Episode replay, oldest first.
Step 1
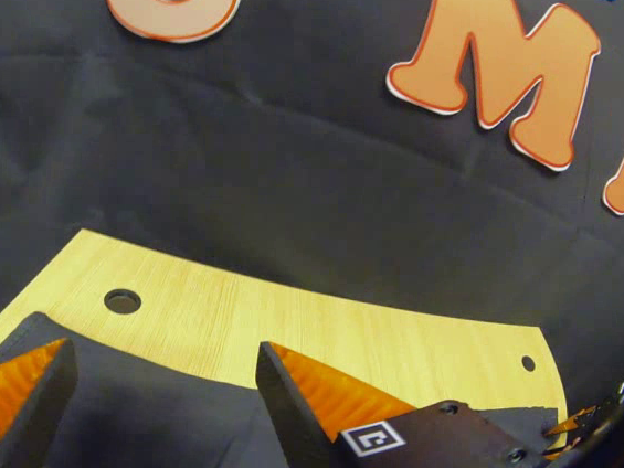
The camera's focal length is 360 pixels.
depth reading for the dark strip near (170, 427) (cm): 31
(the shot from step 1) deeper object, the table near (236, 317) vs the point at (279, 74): table near (236, 317)
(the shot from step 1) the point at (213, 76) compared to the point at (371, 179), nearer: point at (213, 76)
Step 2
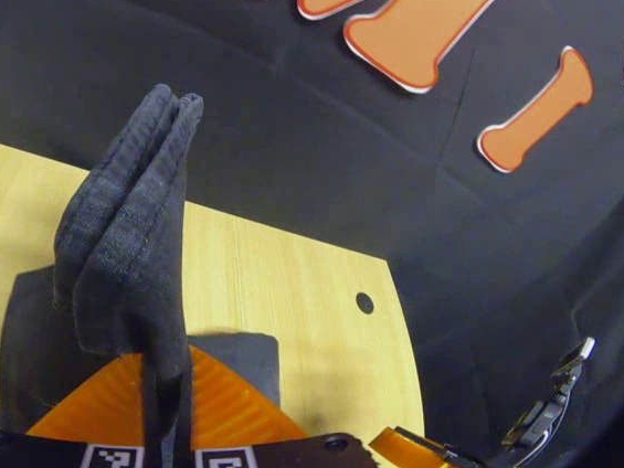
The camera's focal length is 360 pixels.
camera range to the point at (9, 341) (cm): 26
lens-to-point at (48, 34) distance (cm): 26
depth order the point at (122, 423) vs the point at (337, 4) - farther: point at (337, 4)
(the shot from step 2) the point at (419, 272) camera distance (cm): 82
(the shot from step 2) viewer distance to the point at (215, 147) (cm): 49
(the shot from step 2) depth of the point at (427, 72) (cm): 43
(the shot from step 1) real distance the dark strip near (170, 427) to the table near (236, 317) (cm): 23
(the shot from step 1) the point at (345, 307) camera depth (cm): 64
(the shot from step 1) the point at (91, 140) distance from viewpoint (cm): 45
